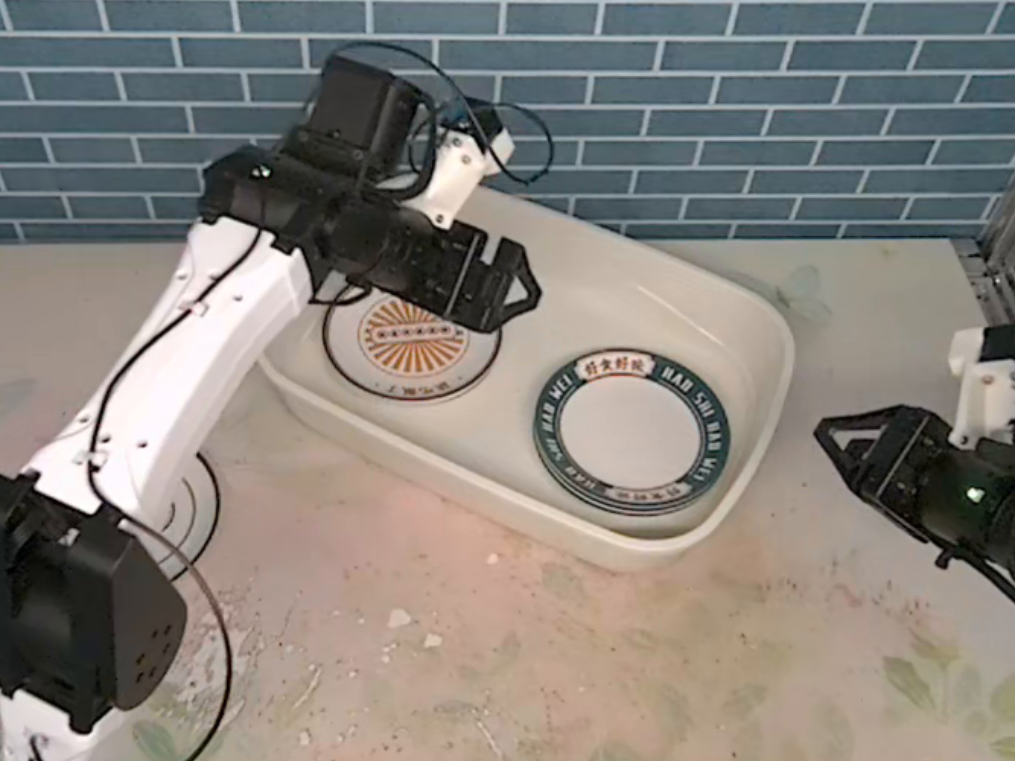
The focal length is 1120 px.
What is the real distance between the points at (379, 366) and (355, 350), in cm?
3.2
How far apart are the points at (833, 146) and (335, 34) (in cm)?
53.4
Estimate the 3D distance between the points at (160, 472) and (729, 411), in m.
0.678
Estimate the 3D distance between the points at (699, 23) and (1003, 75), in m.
0.321
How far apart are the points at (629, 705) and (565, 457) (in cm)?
22.8
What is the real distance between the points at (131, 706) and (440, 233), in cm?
36.5
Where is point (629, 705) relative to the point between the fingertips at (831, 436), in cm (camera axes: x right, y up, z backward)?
-12.2, -22.8, -11.7
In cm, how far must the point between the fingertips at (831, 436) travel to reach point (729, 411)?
28.9
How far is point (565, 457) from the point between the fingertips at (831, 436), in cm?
29.0
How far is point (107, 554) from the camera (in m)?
0.510
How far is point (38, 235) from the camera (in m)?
1.269
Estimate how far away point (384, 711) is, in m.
0.908
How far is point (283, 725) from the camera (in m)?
0.896
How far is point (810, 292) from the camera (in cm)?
120.8
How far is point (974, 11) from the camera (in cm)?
104.7
